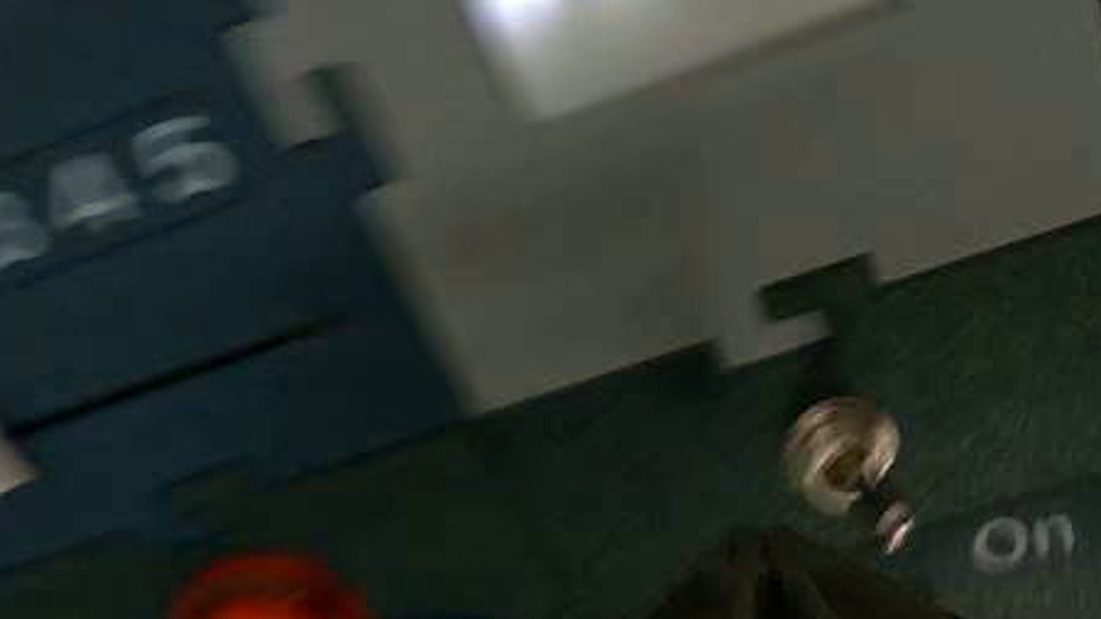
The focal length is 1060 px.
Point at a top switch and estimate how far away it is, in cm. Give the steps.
Position in the image: (845, 458)
Edges: (830, 514), (891, 416)
Size in the image = √((891 − 830)² + (514 − 416)²) = 115 px
Physical size ≈ 1.8 cm
Distance = focal length × physical size / size in the image = 1060 × 1.8 / 115 = 16.6 cm
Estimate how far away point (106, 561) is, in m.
0.172
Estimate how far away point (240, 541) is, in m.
0.170
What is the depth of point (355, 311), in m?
0.152
